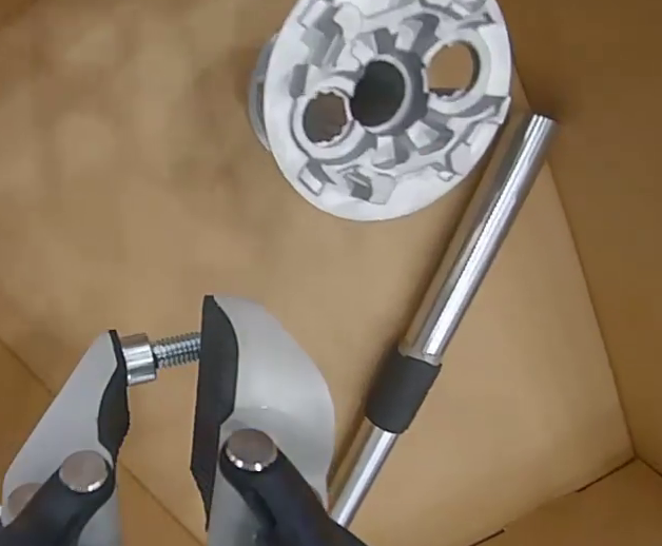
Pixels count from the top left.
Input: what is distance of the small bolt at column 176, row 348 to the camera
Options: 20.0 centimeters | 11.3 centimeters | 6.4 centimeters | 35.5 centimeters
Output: 11.3 centimeters
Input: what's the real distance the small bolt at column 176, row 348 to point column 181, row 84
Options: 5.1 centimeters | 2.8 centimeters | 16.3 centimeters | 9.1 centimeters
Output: 9.1 centimeters
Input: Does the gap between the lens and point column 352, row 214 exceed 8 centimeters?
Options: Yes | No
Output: Yes
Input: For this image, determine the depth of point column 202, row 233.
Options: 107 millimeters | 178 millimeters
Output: 178 millimeters
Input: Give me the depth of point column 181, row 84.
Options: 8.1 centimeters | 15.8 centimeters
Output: 15.8 centimeters
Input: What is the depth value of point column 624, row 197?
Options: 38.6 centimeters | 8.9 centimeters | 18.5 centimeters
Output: 18.5 centimeters
